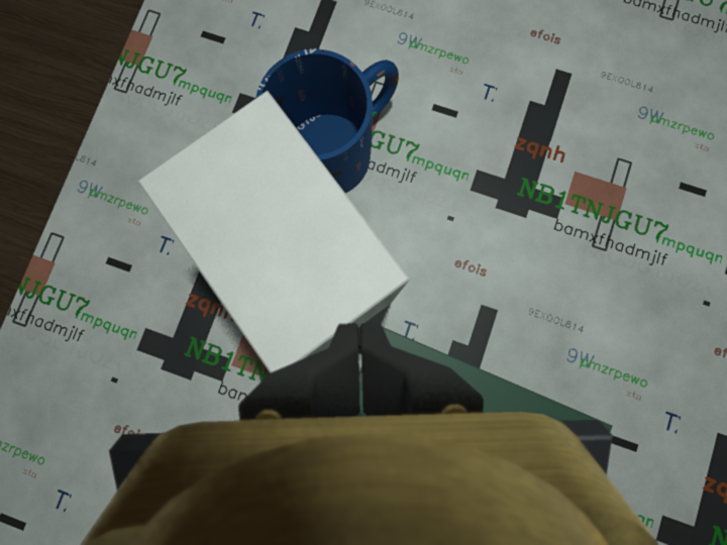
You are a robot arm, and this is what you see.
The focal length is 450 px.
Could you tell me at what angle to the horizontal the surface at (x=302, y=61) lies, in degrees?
89
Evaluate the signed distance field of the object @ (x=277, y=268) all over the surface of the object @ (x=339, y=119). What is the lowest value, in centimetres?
0.5
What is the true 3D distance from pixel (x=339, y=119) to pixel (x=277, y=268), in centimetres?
22.0
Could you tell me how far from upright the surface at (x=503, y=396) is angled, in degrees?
90
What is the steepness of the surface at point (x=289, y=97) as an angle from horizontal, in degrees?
89
